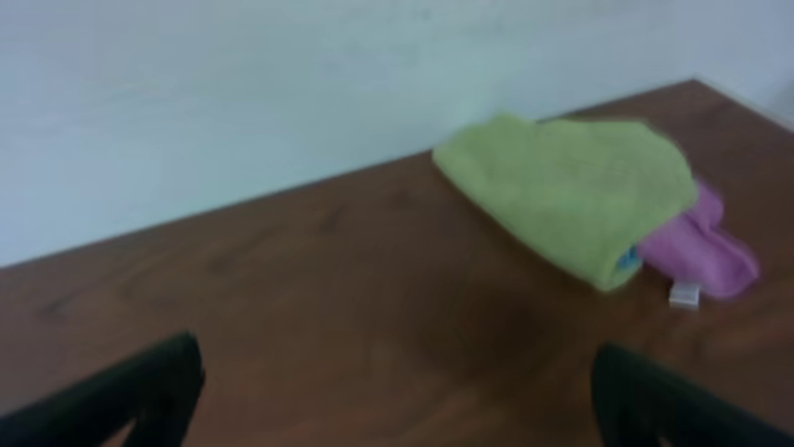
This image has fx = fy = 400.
left shift needed to align gripper with the purple cloth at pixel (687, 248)?
Answer: No.
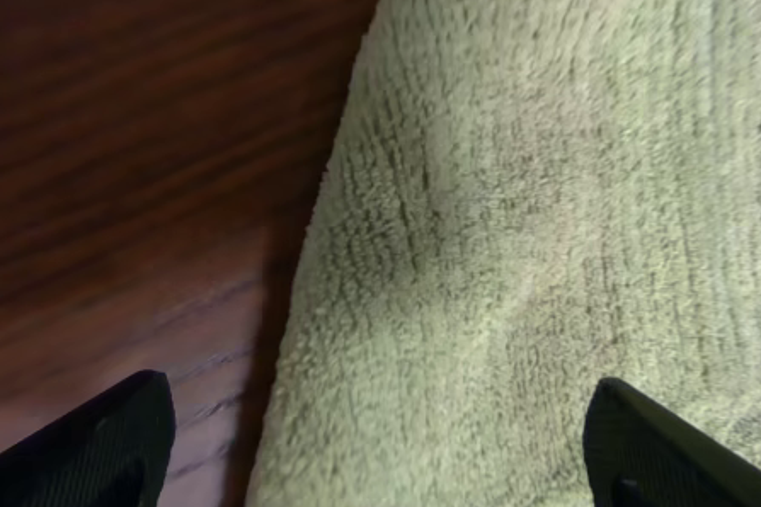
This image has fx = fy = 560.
left shift needed to align gripper with the cloth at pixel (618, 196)?
Answer: No.
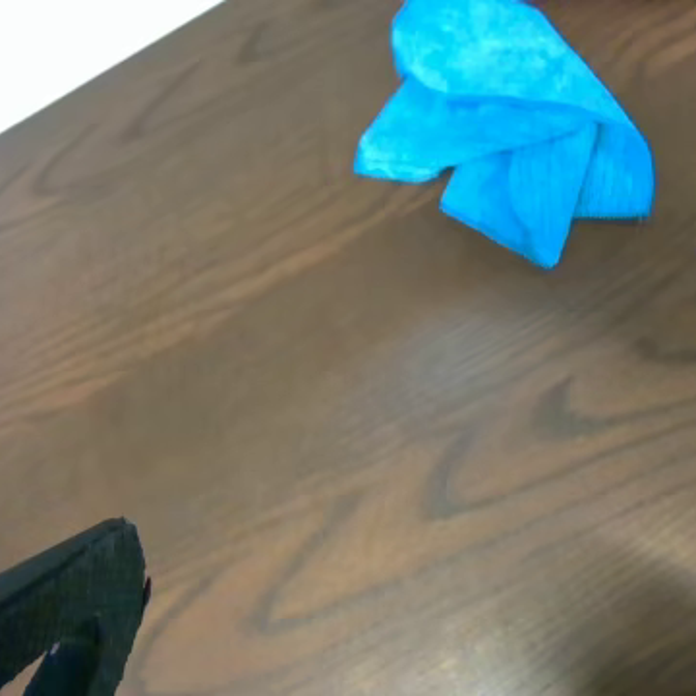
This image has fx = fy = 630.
left shift needed to align gripper with the blue cloth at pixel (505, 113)?
Answer: No.
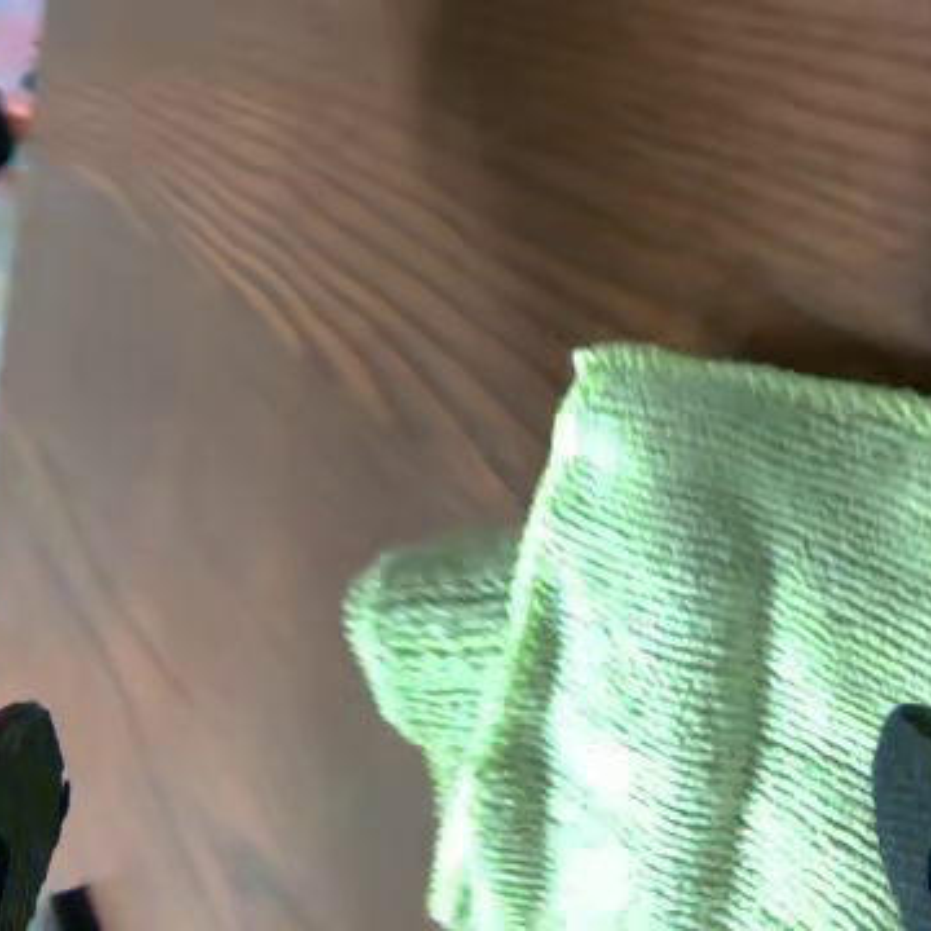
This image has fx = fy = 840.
left shift needed to align gripper with the cloth at pixel (810, 552)?
Answer: No.
